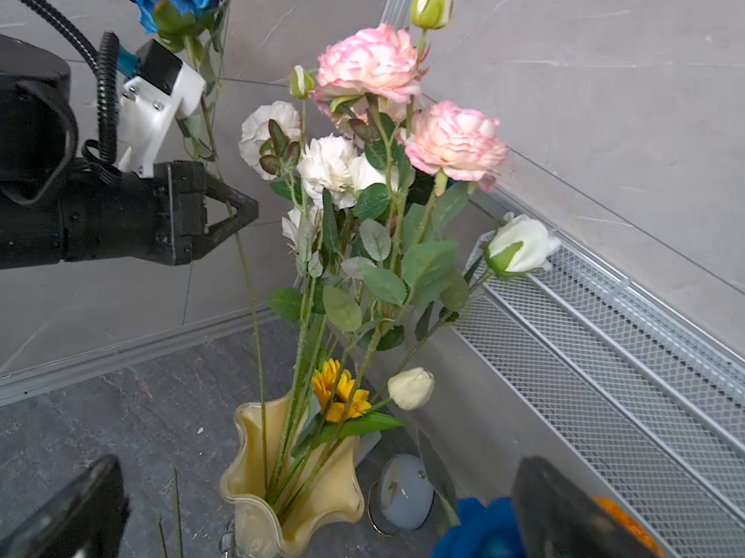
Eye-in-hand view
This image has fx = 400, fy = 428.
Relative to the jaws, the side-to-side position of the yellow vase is 1.7 inches left.
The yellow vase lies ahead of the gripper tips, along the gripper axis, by 5.4 inches.
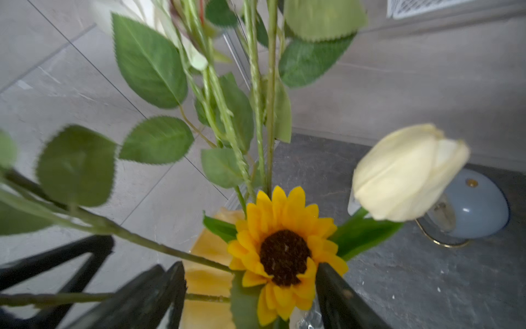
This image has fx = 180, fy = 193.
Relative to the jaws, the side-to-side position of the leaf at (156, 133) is 2.8 inches left.
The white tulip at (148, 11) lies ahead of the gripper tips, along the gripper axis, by 2.7 inches.
